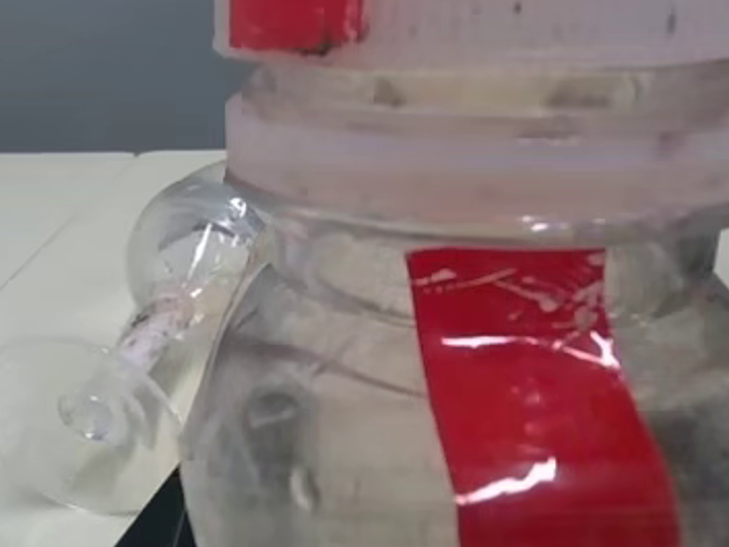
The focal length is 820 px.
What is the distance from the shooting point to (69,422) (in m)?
0.276

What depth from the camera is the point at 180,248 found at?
33.8 cm

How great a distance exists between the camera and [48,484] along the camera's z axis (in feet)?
0.909

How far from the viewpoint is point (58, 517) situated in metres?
0.270

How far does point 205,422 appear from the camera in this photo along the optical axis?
6.7 cm

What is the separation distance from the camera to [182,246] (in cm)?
33.8

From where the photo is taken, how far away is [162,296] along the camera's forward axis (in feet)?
1.064

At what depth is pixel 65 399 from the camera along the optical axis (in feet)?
0.880
